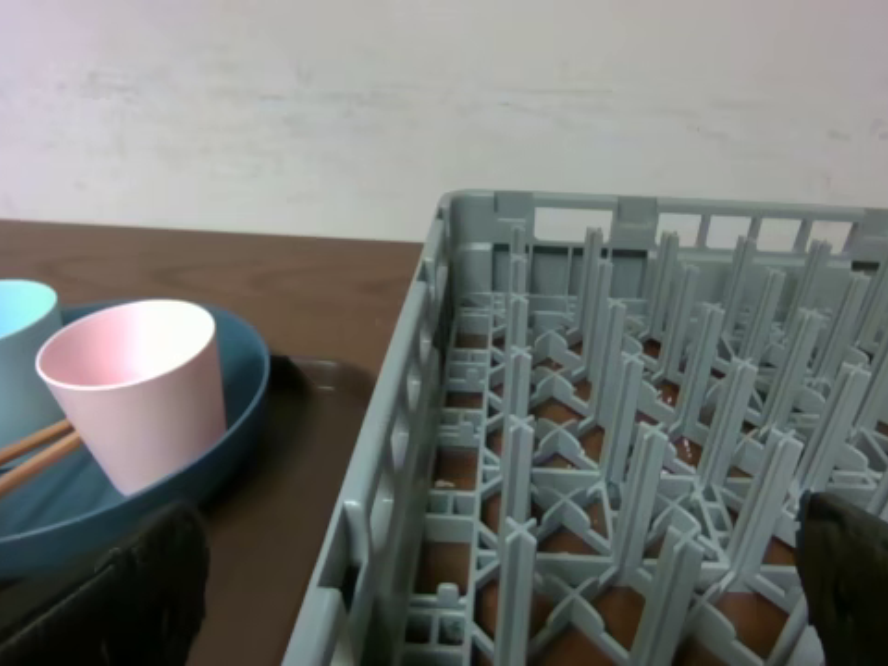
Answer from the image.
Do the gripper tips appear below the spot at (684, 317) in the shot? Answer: yep
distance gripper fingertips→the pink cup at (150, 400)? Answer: about 0.223 metres
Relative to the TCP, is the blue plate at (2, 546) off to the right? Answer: nope
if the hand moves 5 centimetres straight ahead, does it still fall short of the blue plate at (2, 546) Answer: yep
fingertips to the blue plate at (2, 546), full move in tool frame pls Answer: left: 0.191 metres / down: 0.103 metres / forward: 0.104 metres
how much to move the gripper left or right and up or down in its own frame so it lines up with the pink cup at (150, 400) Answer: left: 0.149 metres / down: 0.065 metres
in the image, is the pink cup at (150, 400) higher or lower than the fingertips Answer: higher
